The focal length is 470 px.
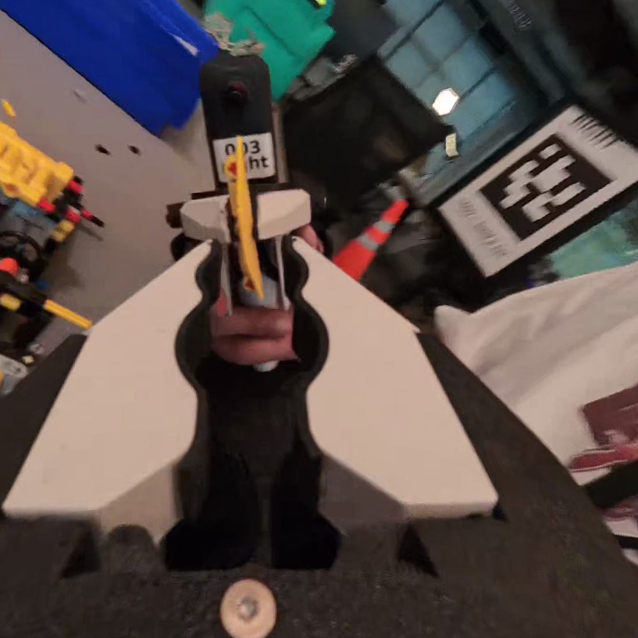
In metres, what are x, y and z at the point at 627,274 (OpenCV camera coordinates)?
(0.268, -0.043, 0.455)

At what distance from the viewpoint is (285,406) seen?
0.337 meters

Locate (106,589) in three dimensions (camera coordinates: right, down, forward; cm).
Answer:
(-2.4, 2.9, 5.1)

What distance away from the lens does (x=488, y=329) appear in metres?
0.482

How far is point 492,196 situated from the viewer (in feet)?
2.834

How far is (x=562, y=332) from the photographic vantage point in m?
0.426

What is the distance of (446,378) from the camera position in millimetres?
89

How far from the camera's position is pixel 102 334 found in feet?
0.292

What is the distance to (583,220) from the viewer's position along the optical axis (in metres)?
0.752

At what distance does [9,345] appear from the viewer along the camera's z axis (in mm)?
188

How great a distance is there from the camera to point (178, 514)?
7.3 centimetres
